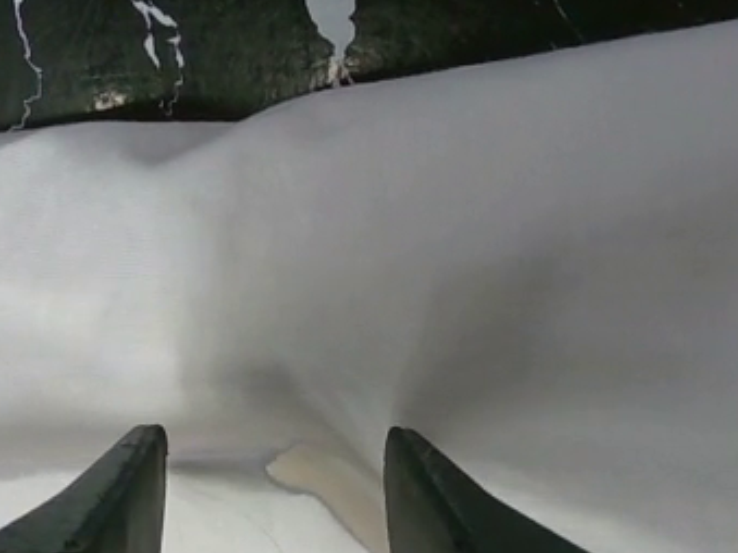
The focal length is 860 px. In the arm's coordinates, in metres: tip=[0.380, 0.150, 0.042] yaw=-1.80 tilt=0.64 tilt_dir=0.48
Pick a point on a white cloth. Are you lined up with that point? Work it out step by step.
White cloth: pixel (654, 273)
Going straight down, the gripper lands at: (310, 408)
Gap right in the picture ≈ 0.056 m
Gap up in the picture ≈ 0.033 m
Picture right, in the arm's axes = (cos(yaw), sin(yaw)) = (cos(-1.80), sin(-1.80)) = (-0.227, -0.974)
Picture up, in the arm's axes = (-sin(yaw), cos(yaw)) = (0.974, -0.227)
Move = gap right × picture right + gap up × picture up = 0.056 × (-0.227, -0.974) + 0.033 × (0.974, -0.227) = (0.019, -0.062) m
Target = tip + move = (0.380, 0.150) + (0.019, -0.062) = (0.399, 0.088) m
Distance to move = √(0.019² + (-0.062)²) = 0.065 m
Lined up (within 0.02 m)? 0.065 ≥ 0.02, so no
